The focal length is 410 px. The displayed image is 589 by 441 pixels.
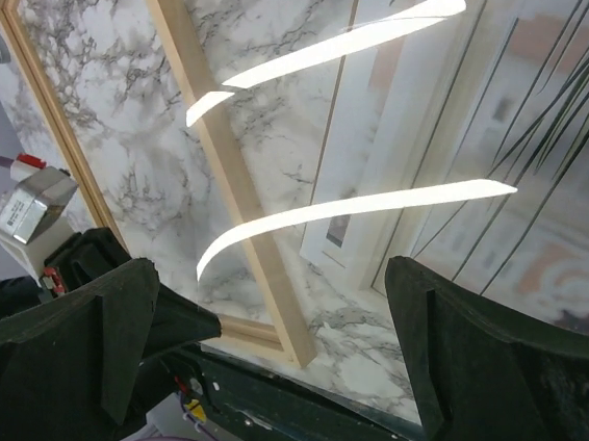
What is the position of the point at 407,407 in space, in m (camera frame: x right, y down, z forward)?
(0.081, 0.133, 0.294)

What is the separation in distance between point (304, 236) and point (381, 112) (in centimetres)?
11.2

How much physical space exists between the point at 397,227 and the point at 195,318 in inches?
7.10

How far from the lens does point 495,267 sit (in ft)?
0.651

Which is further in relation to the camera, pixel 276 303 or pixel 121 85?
pixel 121 85

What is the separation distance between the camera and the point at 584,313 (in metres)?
0.180

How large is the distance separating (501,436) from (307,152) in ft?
0.655

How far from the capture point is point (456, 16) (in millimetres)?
164

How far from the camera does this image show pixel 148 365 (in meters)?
0.598

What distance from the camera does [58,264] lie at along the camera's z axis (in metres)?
0.272

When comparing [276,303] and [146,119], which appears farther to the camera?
[146,119]

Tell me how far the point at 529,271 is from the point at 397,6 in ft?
0.440

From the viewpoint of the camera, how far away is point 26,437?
7.5 centimetres

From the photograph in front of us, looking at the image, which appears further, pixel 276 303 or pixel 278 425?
pixel 278 425

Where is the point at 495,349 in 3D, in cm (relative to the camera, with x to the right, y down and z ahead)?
(3.6, 2.3, 7.4)

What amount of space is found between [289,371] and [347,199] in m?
0.215

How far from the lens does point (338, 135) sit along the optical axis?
22.9 cm

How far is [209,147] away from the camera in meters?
0.287

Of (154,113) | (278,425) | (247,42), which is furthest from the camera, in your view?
(278,425)

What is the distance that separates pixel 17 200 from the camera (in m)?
0.252

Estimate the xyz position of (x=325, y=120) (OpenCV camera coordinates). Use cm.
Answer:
(1.8, -5.8, 23.4)

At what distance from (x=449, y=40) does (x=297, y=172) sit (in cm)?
12.5

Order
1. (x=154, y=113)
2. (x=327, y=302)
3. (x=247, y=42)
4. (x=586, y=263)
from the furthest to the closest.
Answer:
(x=154, y=113)
(x=327, y=302)
(x=247, y=42)
(x=586, y=263)
